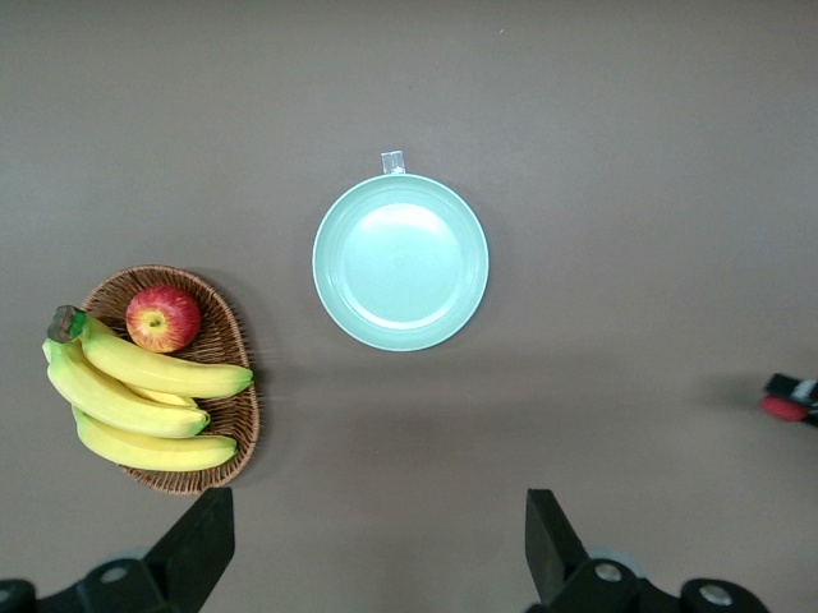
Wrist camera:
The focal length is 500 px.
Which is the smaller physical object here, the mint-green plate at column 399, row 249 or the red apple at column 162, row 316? The red apple
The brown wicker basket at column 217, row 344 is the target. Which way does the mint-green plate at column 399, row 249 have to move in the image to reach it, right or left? Left
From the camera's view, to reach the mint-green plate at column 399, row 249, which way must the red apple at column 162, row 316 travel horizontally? Right
